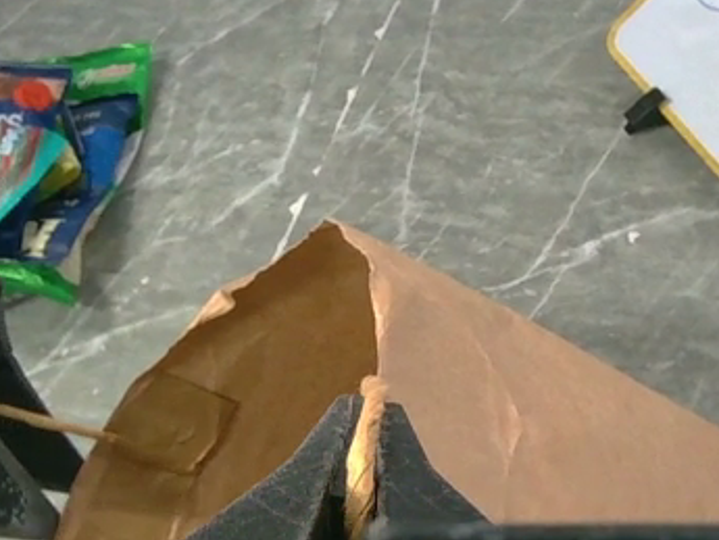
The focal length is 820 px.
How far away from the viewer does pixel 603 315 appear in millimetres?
561

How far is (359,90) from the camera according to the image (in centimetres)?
71.8

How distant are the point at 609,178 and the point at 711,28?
0.13m

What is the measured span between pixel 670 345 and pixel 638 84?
0.21m

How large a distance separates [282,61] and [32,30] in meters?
0.29

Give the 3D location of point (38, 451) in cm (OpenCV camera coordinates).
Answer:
(-16.1, 9.2, 41.5)

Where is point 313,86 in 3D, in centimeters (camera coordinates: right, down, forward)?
(-3.9, -16.0, 73.4)

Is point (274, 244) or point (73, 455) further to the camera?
point (274, 244)

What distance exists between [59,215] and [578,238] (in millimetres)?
400

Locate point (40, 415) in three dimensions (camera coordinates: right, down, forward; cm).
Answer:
(-15.9, 7.3, 41.3)

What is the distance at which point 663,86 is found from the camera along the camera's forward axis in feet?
2.00

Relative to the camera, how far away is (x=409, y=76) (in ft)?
2.34

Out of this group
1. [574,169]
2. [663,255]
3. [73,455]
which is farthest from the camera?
[574,169]

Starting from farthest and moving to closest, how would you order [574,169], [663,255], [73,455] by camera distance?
1. [574,169]
2. [663,255]
3. [73,455]

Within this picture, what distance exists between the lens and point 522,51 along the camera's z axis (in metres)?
0.70

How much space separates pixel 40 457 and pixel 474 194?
36.8 centimetres

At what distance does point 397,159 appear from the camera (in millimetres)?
671

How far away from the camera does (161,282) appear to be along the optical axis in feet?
2.17

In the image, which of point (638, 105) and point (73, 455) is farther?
point (638, 105)

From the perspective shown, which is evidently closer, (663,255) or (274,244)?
(663,255)

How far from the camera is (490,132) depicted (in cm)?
66.5

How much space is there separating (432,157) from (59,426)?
37.2 centimetres

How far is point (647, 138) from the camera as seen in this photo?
0.63 m
